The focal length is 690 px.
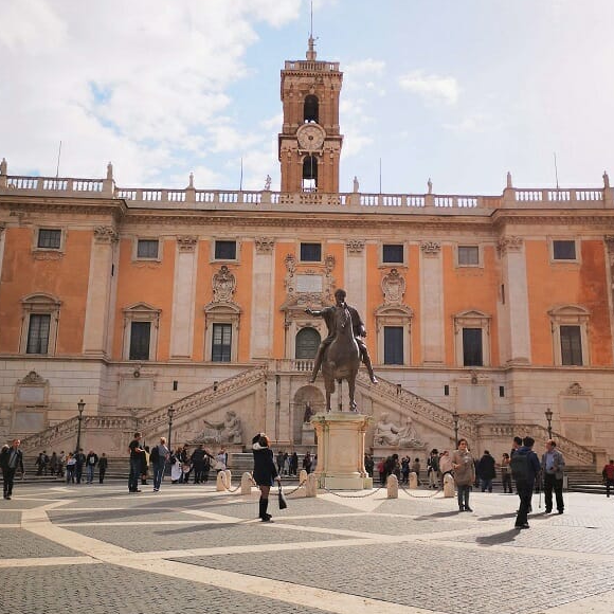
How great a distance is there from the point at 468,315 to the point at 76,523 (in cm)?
3031

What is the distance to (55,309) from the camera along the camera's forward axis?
3707 centimetres

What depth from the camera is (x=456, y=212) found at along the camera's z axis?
40086 mm

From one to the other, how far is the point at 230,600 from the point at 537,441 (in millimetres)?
29773

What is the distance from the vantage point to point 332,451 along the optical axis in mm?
18083

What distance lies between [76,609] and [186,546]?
10.7 feet

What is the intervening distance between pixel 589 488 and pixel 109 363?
961 inches

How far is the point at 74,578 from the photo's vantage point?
6.57m

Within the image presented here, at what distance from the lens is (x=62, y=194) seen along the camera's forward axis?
38.7 m

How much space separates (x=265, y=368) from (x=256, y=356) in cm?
343

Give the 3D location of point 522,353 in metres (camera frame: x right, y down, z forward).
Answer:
(11.57, 2.47, 36.88)

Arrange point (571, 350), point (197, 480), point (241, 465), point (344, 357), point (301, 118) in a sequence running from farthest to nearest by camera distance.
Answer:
point (301, 118)
point (571, 350)
point (241, 465)
point (197, 480)
point (344, 357)

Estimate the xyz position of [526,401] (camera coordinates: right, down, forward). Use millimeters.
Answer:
(11570, 4990, 36166)

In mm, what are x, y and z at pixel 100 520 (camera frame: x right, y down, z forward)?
(-3485, 3592, 11518)

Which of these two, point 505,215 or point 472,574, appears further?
point 505,215

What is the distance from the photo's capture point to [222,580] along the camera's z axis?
6.49m

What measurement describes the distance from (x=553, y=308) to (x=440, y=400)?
7974mm

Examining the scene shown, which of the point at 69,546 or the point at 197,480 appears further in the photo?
the point at 197,480

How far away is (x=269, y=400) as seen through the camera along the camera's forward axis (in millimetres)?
33489

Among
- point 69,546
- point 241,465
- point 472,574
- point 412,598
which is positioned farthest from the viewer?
point 241,465

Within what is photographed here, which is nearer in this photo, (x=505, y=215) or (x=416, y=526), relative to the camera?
(x=416, y=526)

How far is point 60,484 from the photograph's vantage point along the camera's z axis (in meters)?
23.9

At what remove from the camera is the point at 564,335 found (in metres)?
37.5
